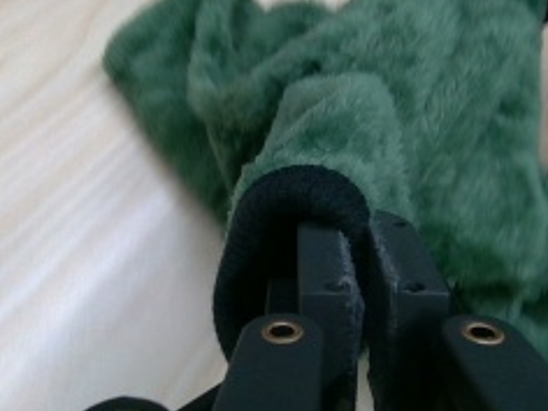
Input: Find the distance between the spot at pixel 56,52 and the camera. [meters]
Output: 0.244m.
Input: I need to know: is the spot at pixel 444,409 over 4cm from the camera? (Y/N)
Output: Y.
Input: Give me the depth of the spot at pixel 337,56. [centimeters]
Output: 13.6cm.
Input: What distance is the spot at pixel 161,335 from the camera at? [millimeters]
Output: 181mm.
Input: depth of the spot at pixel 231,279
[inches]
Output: 4.0in.
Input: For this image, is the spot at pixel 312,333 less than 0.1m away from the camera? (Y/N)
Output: Y.
